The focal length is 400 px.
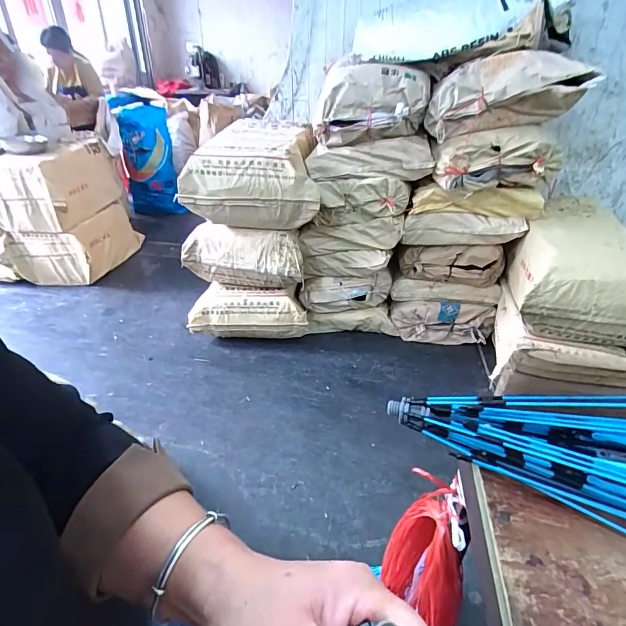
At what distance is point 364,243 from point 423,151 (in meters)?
0.421

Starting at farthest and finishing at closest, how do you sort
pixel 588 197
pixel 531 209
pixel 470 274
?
pixel 588 197
pixel 470 274
pixel 531 209

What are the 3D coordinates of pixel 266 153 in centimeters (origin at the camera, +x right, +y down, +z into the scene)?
(-17.6, -60.3, 150.5)

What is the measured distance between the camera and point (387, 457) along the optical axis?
4.236ft

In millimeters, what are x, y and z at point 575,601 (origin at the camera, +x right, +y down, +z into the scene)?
(169, 186, 256)

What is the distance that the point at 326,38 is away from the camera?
1.682 meters

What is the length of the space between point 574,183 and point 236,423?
72.47 inches

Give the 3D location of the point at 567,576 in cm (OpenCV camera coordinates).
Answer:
(17.2, 17.8, 26.9)

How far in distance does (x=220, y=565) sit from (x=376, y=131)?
58.85 inches

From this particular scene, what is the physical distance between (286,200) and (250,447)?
3.025 ft

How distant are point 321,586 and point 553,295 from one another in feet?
4.509

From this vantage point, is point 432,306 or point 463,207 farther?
point 432,306

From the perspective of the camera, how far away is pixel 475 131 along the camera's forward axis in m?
1.401

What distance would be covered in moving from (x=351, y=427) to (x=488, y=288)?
0.899 metres

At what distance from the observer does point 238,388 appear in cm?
161.3

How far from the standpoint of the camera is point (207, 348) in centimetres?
185.6

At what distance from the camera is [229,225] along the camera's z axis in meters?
1.685

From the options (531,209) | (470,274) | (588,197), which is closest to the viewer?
(531,209)

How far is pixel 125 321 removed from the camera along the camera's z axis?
223.7 cm

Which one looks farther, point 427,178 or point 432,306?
point 432,306

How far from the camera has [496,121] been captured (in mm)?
1396

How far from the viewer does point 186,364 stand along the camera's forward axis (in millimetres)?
1777

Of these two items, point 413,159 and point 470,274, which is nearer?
point 413,159
